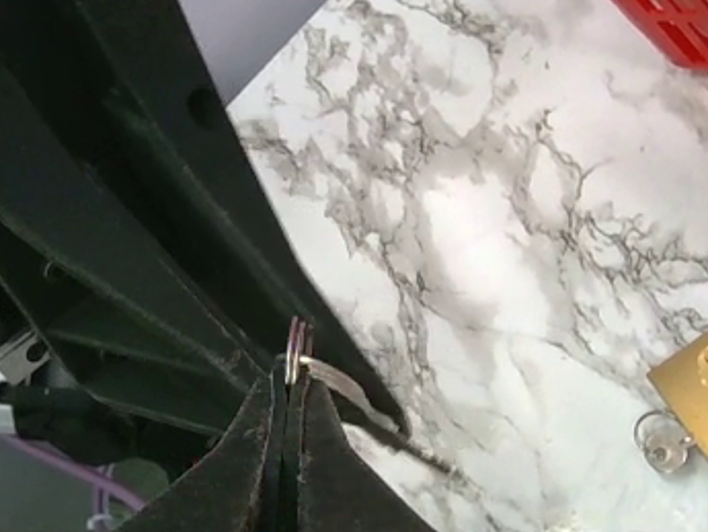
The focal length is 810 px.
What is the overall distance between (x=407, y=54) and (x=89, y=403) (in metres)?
0.319

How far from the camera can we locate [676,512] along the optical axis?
349mm

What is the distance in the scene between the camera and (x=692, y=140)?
41.2 centimetres

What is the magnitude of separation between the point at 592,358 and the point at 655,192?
9.1 cm

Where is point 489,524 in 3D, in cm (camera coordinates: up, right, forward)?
(-12.8, 6.7, 39.8)

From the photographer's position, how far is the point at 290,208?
22.97 inches

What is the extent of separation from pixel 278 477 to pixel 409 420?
36.2 cm

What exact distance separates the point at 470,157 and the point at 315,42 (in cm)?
20.9

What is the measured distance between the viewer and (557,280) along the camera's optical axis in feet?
1.407

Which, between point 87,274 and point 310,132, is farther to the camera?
point 310,132

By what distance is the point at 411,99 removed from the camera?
54.8 cm

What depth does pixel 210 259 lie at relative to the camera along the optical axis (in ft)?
0.565

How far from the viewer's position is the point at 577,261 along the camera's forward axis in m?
0.425

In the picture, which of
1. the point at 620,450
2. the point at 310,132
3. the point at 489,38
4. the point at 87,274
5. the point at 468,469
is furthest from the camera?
the point at 310,132

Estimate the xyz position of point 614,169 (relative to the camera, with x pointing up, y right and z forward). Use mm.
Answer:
(51, 138, 432)

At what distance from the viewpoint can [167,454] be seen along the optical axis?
0.504 meters

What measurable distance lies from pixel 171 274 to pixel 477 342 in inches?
12.00

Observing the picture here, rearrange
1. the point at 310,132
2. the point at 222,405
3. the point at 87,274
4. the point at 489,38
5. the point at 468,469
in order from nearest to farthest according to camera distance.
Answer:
the point at 87,274 → the point at 222,405 → the point at 468,469 → the point at 489,38 → the point at 310,132

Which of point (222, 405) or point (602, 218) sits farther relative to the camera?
point (602, 218)

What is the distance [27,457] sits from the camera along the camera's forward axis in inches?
26.10

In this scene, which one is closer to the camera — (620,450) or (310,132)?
(620,450)

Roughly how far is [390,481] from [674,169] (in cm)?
22.1

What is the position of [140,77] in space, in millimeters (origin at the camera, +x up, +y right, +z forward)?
(37, -42, 158)
